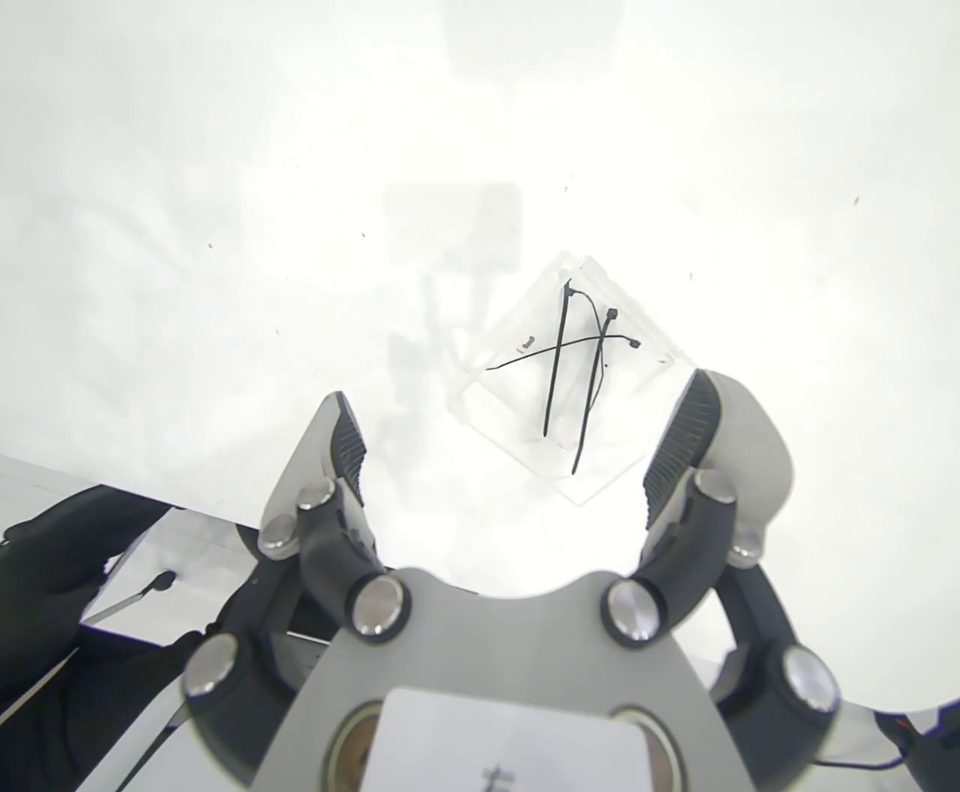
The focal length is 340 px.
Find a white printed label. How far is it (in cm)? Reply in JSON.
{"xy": [435, 741], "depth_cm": 4.0}
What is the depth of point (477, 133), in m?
0.15
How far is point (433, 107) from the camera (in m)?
0.14
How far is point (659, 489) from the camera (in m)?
0.09
